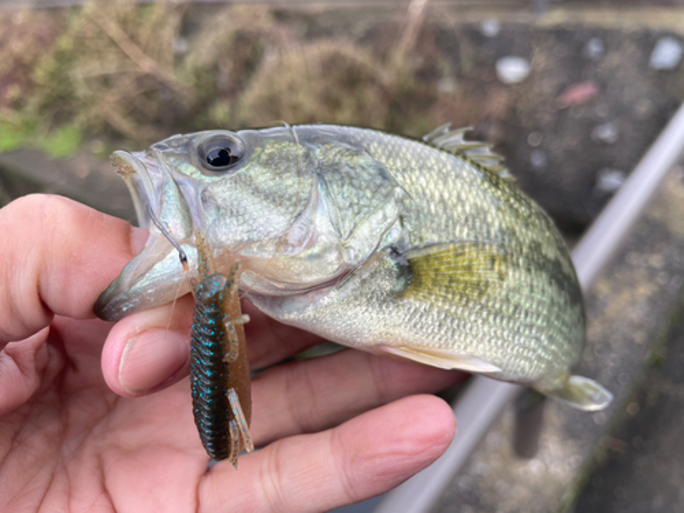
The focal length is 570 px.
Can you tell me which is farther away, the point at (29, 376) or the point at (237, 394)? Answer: the point at (29, 376)
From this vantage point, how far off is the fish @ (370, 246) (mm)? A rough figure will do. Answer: 131 mm
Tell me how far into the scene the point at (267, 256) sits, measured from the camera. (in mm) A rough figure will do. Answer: 125 mm
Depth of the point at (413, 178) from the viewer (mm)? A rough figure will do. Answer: 137 mm
